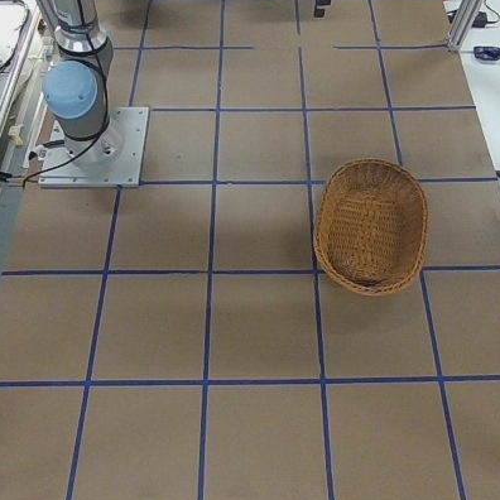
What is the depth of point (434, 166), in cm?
120.2
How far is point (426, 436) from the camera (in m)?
0.893
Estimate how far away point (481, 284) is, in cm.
104.2
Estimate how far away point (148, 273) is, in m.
1.066
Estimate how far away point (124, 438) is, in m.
0.897
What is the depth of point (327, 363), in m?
0.962
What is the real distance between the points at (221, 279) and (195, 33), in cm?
81.9
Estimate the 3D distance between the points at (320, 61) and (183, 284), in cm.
78.4
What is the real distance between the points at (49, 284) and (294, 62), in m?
0.905
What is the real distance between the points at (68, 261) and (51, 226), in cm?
10.8
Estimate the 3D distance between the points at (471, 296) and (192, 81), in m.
0.927
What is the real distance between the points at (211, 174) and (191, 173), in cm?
5.2
